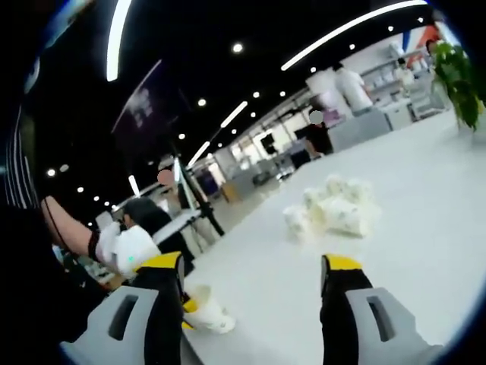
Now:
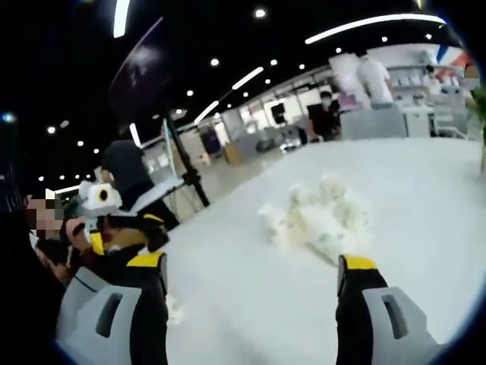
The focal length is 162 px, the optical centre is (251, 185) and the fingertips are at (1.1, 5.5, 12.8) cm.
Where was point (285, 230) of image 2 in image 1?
[309, 223]
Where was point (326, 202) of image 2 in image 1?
[335, 195]
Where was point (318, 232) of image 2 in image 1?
[336, 214]
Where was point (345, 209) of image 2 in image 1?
[352, 192]
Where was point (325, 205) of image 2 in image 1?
[335, 196]
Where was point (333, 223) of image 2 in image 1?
[346, 203]
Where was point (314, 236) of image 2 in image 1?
[332, 220]
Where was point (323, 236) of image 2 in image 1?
[341, 214]
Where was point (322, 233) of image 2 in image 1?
[339, 213]
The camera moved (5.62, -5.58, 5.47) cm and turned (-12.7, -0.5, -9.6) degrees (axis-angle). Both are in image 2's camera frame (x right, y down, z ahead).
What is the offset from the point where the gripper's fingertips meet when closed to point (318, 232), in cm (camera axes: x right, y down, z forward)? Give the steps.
In image 1: (336, 214)
Lens distortion: noticeable, but triangulation still works here
Corrected for the turn = (336, 214) rotated by (12.7, 0.5, 9.6) degrees = (333, 192)
Shift in y = 192 − 232 = -40 px
Pixels from centre = 192 − 185 = 7 px
Depth = (focal length × move down − pixels from centre × move ahead) / shift = (162 × (-5.58) − 7 × 5.47) / (-40) = (-903.96 − 38.29) / (-40) = -942.25 / (-40) = 23.6 cm
Right of the camera ≈ 10.8 cm
Down from the camera ≈ 7.6 cm
From the fingertips = (right, down, depth) − fingertips = (10.8, 7.6, 23.6) − (1.1, 5.5, 12.8) = (9.7, 2.1, 10.8) cm
If I closed now, would that point be between the fingertips? no
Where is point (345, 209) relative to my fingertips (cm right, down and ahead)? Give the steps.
In image 1: (352, 192)
Lens distortion: noticeable, but triangulation still works here
Corrected for the turn = (352, 192) rotated by (12.7, 0.5, 9.6) degrees = (355, 173)
Shift in y = 173 − 209 = -36 px
Pixels from centre = 173 − 185 = -12 px
Depth = (focal length × move down − pixels from centre × move ahead) / shift = (162 × (-5.58) − (-12) × 5.47) / (-36) = (-903.96 − (-65.64)) / (-36) = -838.32 / (-36) = 23.3 cm
Right of the camera ≈ 15.6 cm
Down from the camera ≈ 4.0 cm
From the fingertips = (right, down, depth) − fingertips = (15.6, 4.0, 23.3) − (1.1, 5.5, 12.8) = (14.5, -1.5, 10.5) cm
If I closed now, would that point be between the fingertips? no
